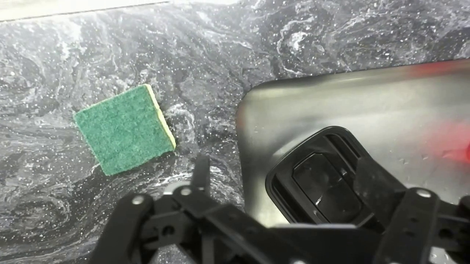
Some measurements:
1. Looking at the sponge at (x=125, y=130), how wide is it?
~78 mm.
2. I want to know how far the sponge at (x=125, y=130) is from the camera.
~265 mm.
